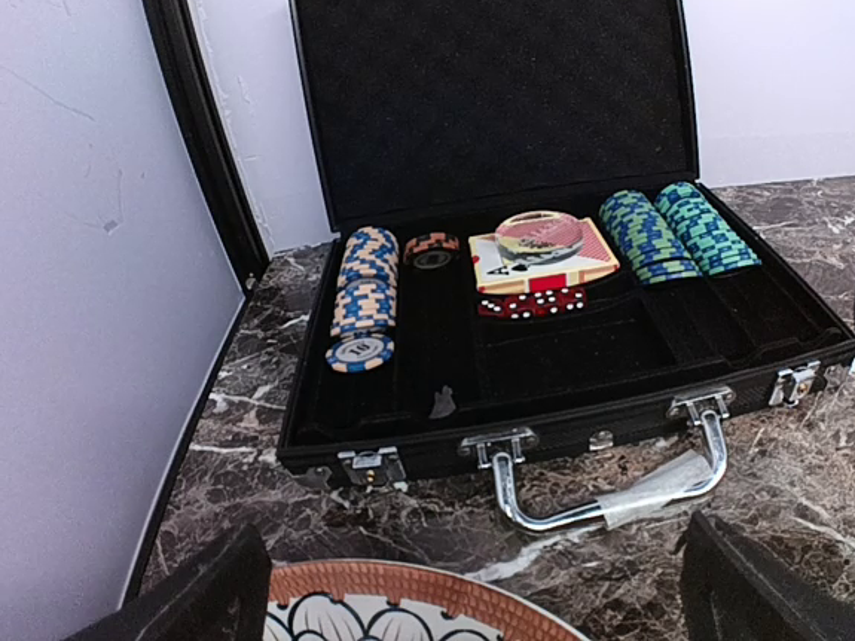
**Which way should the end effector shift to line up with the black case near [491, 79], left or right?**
Right, I think.

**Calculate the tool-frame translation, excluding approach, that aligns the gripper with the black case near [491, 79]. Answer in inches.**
It's 0.6 in right and 3.2 in up in the gripper's frame.

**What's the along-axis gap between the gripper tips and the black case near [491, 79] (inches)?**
12.7 in forward.

